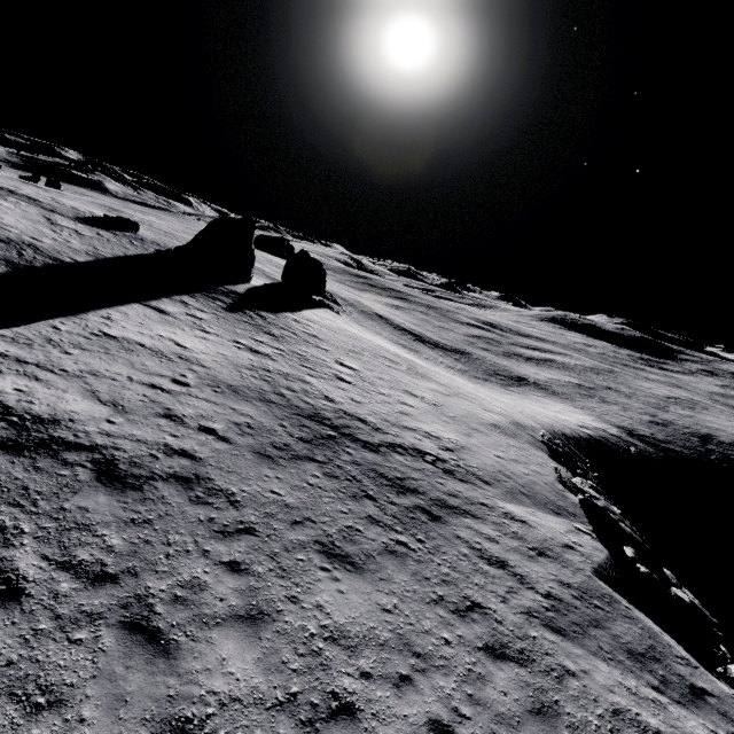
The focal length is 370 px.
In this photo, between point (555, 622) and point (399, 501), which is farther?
point (399, 501)

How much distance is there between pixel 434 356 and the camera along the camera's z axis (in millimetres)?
68438

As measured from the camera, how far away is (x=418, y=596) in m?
8.66

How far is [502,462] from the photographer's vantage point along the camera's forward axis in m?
17.8

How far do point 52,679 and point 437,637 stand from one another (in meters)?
6.68

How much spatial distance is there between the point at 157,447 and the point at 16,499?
3.16 metres

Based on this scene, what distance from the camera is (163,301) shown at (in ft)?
76.2

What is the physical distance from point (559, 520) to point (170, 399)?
51.4 feet

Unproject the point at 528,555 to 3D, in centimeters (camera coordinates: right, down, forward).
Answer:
(503, 589, 1145)

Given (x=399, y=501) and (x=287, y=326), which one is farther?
(x=287, y=326)

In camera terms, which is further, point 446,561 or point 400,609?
point 446,561

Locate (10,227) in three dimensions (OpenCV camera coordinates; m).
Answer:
(-23.32, -9.12, 24.03)

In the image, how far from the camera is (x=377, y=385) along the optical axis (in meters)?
22.1

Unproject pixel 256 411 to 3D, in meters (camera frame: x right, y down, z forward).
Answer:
(-4.28, 1.71, 14.19)

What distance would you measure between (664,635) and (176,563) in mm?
13243

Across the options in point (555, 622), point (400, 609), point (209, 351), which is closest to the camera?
point (400, 609)

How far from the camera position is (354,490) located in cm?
1170

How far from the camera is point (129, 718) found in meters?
5.13

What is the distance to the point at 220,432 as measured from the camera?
12.1 meters

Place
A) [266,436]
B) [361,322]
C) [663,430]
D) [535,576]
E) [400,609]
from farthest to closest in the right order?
[663,430], [361,322], [266,436], [535,576], [400,609]

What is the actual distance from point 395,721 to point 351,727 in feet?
2.58

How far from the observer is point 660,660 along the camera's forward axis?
30.9 ft

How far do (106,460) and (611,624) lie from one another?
553 inches
